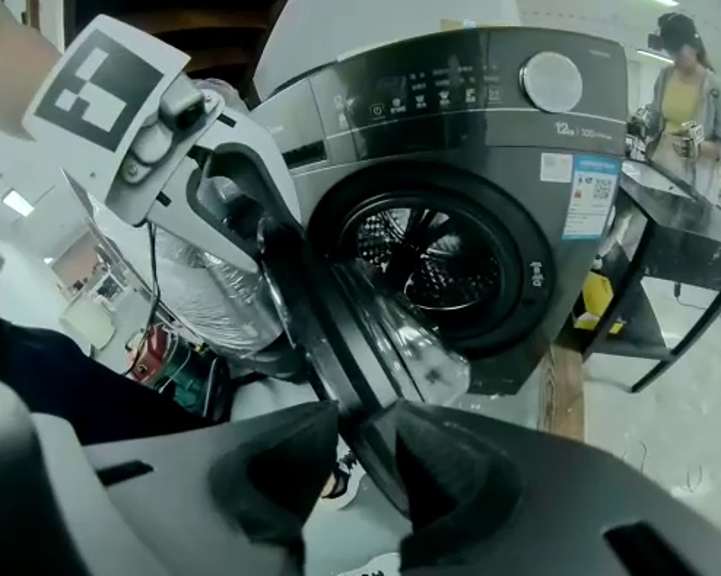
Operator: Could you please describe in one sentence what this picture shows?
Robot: A wide-angle view past dark gripper jaws shows a grey front-loading washing machine with its door open, a second gripper-like device with a square black-and-white marker on the left, and a person in a yellow top standing in the background on the right.
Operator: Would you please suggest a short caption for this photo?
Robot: Gripper at an open washing machine
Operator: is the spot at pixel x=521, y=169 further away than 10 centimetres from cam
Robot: Yep
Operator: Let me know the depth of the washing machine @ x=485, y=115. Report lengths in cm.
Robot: About 18.6 centimetres
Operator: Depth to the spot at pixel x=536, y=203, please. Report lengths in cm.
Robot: About 22.0 centimetres
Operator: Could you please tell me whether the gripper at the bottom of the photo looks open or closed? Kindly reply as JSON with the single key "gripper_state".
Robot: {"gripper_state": "open"}
